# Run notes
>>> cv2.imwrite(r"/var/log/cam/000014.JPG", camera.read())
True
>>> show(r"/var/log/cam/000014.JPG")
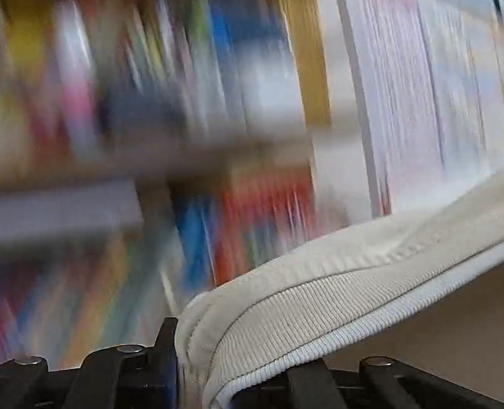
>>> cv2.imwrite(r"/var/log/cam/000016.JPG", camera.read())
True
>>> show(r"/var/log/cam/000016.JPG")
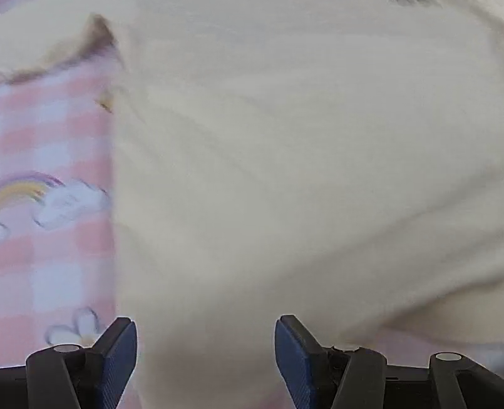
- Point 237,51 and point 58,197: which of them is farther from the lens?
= point 237,51
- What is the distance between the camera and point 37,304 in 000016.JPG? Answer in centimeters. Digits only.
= 20.8
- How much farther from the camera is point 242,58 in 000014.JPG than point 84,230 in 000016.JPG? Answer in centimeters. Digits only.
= 35.8
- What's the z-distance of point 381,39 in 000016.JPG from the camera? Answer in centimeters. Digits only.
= 40.6
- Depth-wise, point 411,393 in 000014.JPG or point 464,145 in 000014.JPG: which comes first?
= point 411,393 in 000014.JPG
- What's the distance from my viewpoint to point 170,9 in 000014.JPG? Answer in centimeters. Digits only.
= 54.6
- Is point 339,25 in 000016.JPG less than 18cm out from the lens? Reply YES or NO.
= NO
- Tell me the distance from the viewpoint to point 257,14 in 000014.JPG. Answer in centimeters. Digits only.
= 62.7
